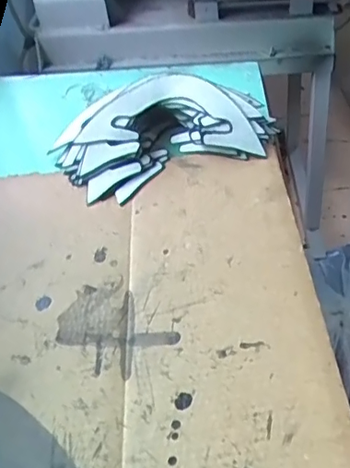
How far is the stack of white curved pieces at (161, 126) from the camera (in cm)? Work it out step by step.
Opposite edges: (56, 166), (256, 99)
Actual span ≈ 29.8 cm
Span in pixels = √((256 − 56)² + (166 − 99)²) = 211 px
Focal length ≈ 520 px
Distance = focal length × actual span / span in pixels = 520 × 29.8 / 211 = 73.4 cm
